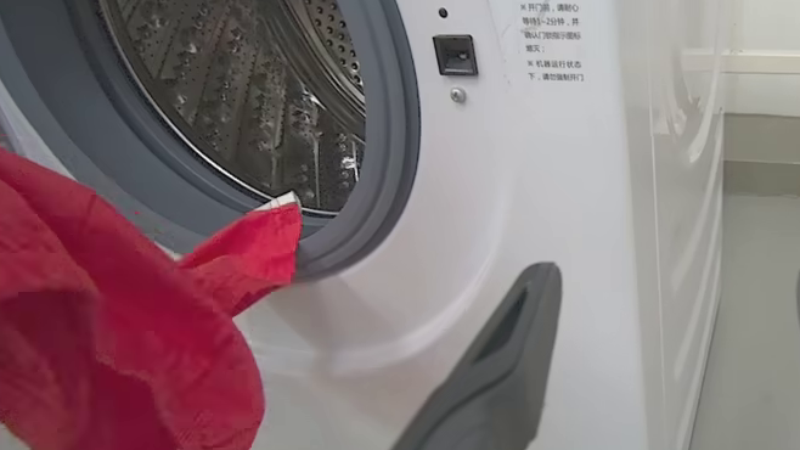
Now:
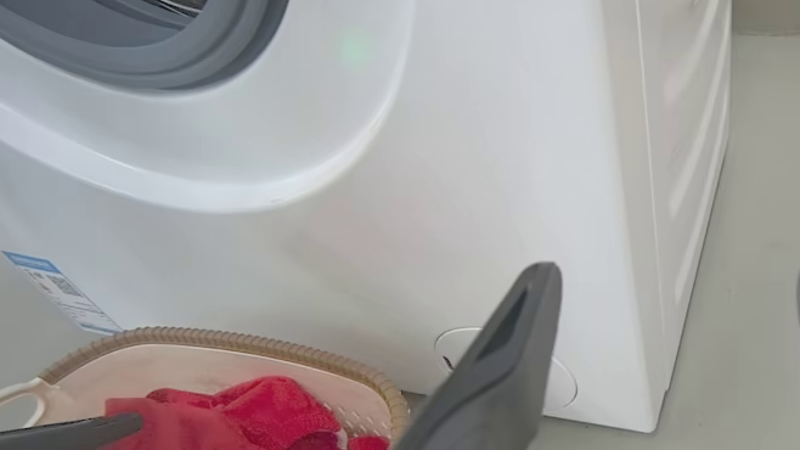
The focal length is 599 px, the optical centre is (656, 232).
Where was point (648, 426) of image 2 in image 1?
out of view
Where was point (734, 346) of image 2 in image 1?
out of view
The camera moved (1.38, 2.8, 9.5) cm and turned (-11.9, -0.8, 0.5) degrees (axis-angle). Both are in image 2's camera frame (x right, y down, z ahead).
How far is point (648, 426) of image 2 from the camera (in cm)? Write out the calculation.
Match in image 1: out of view, so can't triangulate
Estimated depth ≈ 46.4 cm
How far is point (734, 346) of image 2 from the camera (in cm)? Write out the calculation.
Match in image 1: out of view, so can't triangulate
Estimated depth ≈ 55.9 cm
